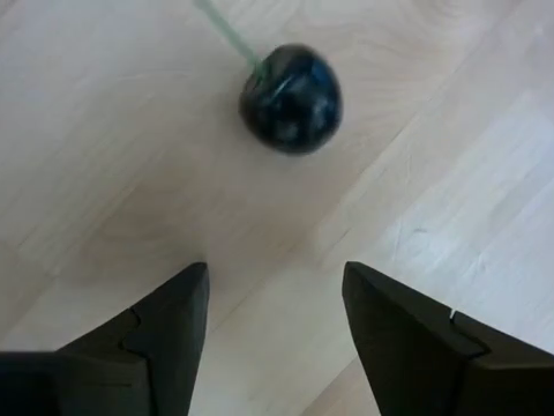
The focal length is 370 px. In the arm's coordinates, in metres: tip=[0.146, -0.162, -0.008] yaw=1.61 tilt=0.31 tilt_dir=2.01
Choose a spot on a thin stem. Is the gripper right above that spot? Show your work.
Thin stem: at (237, 44)
Where the gripper would land: (240, 249)
Error right in the image: about -0.001 m
Error up in the image: about 0.068 m
Image right, in the arm's axes = (cos(yaw), sin(yaw)) = (cos(1.61), sin(1.61)) = (-0.039, 0.999)
Image up, in the arm's axes = (-sin(yaw), cos(yaw)) = (-0.999, -0.039)
Move = error right * image right + error up * image up = -0.001 * (-0.039, 0.999) + 0.068 * (-0.999, -0.039) = (-0.068, -0.004) m
Goal = tip + move = (0.146, -0.162) + (-0.068, -0.004) = (0.078, -0.166) m
Distance to move = sqrt((-0.068)^2 + (-0.004)^2) = 0.068 m
Lined up (within 0.02 m)? 0.068 >= 0.02, so no
